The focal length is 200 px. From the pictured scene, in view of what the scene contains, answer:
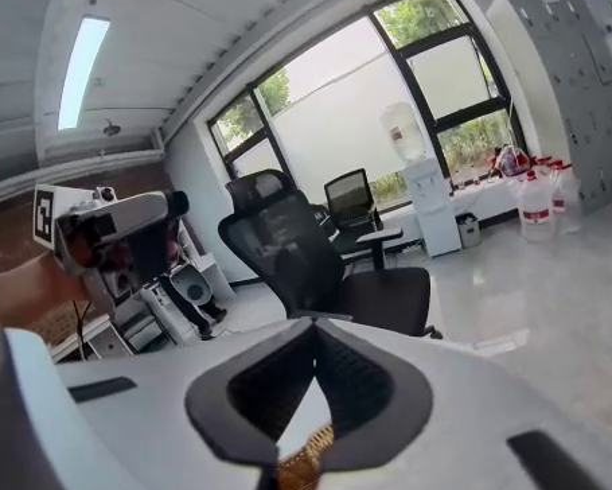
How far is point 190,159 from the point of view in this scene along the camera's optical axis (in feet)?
8.98

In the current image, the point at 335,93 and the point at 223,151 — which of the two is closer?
the point at 335,93

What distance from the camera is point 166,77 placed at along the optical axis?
1.63 m

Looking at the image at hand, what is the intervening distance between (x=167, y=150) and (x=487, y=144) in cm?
451.7

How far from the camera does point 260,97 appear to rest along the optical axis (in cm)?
220.5

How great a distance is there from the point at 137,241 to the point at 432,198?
1770 mm

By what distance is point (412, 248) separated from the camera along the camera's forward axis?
6.358 ft

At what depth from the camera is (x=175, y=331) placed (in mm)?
2123

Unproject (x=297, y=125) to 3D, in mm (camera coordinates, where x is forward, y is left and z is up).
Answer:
(2212, 108, 1437)

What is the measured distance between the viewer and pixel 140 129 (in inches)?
91.04

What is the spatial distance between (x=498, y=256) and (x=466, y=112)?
1.43m

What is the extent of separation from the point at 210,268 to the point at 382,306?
9.221 feet

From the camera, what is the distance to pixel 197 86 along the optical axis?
203.8cm

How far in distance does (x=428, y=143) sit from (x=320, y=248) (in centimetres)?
166.4

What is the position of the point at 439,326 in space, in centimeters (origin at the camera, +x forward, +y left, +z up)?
(105.8, -78.5, -50.6)

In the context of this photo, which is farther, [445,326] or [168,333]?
[168,333]

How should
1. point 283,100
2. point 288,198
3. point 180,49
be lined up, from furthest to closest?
point 283,100, point 180,49, point 288,198

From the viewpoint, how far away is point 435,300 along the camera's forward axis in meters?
1.24

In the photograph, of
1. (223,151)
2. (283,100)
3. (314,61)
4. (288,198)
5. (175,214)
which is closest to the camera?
(175,214)

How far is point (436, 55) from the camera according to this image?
4.250 feet

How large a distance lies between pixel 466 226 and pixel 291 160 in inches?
81.02

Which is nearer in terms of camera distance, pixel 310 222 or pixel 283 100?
pixel 310 222

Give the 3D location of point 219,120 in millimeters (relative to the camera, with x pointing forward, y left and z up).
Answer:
(2619, 1330, 1851)
